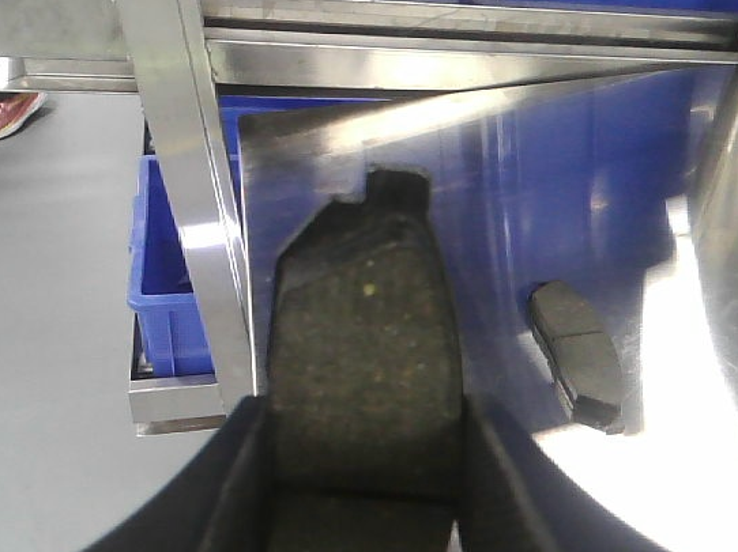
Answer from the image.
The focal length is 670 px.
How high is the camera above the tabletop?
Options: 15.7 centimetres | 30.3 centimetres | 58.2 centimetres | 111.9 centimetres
30.3 centimetres
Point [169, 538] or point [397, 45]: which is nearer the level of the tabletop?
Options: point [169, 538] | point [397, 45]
point [397, 45]
